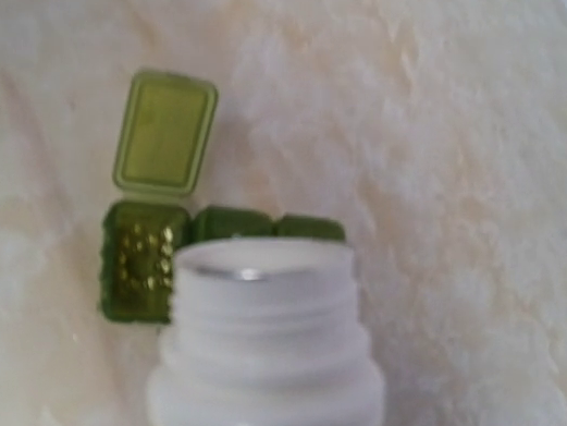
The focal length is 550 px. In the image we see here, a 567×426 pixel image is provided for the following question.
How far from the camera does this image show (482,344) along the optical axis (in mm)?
256

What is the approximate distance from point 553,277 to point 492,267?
0.162ft

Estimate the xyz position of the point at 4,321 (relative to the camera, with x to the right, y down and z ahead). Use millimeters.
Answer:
(-92, 37, 170)

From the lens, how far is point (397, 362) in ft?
0.76

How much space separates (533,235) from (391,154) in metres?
0.10

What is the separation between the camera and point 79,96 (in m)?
0.20

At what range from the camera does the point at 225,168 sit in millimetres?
223

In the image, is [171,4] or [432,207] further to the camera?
[432,207]

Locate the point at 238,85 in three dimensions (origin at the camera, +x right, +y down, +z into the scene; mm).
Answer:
(-19, -56, 238)

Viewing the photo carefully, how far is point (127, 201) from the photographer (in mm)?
180

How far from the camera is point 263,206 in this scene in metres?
0.23

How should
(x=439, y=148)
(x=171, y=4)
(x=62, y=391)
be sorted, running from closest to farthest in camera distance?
1. (x=62, y=391)
2. (x=171, y=4)
3. (x=439, y=148)

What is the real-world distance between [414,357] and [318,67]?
141 millimetres

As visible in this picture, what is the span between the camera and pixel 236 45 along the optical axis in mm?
244

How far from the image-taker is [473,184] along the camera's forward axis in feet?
0.94

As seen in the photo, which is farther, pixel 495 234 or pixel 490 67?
pixel 490 67

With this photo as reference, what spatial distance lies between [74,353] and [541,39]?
1.176ft

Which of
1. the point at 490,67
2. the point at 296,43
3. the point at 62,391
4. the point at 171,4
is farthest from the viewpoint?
the point at 490,67

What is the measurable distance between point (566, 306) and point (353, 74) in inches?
6.86

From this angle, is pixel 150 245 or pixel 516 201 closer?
pixel 150 245

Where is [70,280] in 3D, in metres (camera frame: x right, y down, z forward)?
(-0.073, 0.024, 0.183)

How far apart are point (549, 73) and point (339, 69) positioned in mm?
180

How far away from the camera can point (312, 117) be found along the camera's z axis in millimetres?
251
